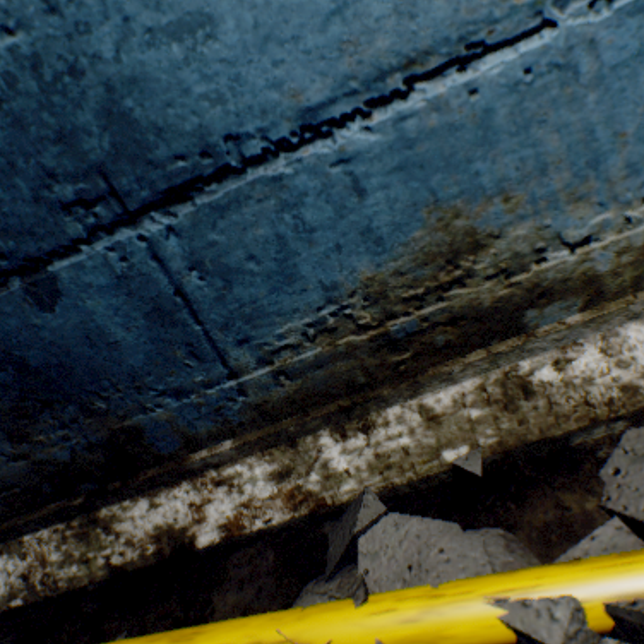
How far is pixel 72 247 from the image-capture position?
772mm

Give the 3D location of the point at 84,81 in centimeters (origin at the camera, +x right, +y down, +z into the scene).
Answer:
(-30, -30, 65)

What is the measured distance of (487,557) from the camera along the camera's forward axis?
80cm

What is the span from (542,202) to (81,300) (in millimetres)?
696

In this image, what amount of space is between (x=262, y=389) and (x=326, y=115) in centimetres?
47

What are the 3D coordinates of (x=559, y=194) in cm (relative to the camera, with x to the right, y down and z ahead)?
(33, -18, 79)

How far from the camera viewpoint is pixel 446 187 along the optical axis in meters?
0.77

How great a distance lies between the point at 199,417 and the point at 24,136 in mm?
531

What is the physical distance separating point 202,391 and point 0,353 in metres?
0.34

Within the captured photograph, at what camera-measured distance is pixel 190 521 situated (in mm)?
1022

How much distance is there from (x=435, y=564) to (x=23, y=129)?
2.67 ft

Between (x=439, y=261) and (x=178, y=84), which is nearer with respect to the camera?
(x=178, y=84)

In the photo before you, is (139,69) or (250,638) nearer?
(139,69)

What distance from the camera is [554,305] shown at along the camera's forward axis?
89 cm

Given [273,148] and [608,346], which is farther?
[608,346]

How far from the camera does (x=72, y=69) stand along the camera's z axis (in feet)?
2.11

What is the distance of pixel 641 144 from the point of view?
76cm

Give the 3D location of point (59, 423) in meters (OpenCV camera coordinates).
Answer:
(-0.47, 0.18, 0.96)

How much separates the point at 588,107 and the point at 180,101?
1.72 ft

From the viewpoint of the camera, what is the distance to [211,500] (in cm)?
101

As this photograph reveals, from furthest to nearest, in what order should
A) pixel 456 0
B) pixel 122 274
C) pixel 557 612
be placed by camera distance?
pixel 122 274, pixel 557 612, pixel 456 0

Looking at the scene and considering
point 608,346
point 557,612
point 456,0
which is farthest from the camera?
point 608,346

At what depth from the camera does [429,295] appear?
864 mm
